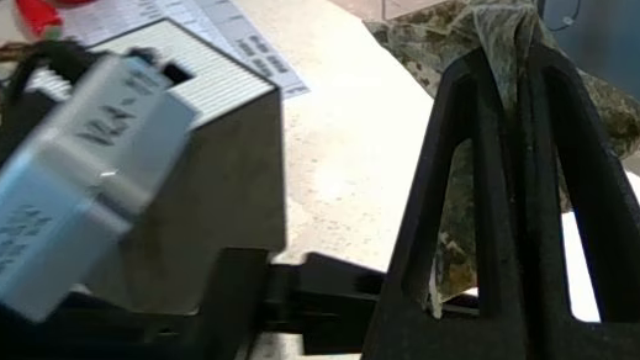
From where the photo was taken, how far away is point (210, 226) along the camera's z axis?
561mm

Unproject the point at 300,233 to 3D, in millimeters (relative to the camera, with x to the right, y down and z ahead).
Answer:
(-13, 41, 649)

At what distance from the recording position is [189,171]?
20.24 inches

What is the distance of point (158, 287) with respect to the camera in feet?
1.811

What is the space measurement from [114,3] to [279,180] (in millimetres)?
439

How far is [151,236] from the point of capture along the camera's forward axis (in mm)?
519

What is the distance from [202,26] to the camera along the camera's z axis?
886mm

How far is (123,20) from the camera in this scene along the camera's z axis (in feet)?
2.949

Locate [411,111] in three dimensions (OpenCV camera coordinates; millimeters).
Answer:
(90, -67, 773)

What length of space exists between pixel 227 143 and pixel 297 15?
1.369 ft

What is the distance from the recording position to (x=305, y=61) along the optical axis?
84.0 cm

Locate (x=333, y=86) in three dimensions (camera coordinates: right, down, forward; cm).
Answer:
(1.5, -9.5, 80.5)

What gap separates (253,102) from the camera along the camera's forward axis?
1.742ft

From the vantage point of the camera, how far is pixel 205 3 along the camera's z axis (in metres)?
0.934
